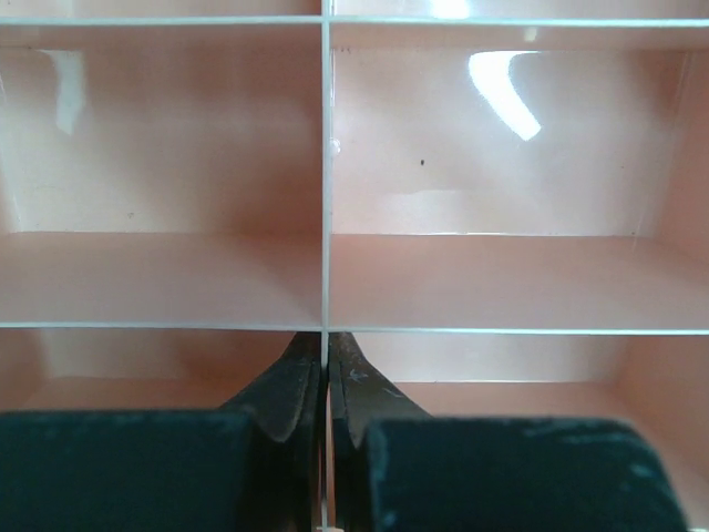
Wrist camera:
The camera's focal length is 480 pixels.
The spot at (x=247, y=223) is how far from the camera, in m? ~0.176 meters
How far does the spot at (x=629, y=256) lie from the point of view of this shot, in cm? ~16.3 centimeters
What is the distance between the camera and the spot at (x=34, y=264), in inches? ~5.7 inches
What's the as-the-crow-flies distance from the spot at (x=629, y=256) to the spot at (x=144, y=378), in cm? ~18.9 centimeters
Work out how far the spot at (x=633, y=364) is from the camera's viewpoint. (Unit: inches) ~7.5 inches
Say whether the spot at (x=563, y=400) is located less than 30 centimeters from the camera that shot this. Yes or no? yes
